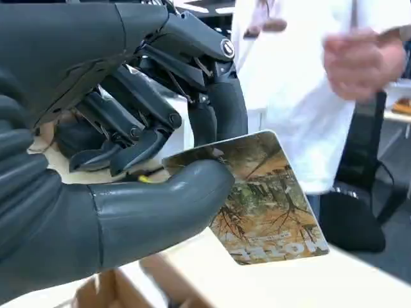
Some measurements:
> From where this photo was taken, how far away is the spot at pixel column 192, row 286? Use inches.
10.3 inches
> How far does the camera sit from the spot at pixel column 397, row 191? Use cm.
100.0 centimeters
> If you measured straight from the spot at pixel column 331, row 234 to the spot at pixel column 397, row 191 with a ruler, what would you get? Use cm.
29.8 centimeters
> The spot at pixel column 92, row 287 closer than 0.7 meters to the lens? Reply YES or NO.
YES
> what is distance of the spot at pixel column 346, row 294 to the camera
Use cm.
41.5 centimeters
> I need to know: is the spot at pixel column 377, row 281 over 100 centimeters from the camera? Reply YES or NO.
NO
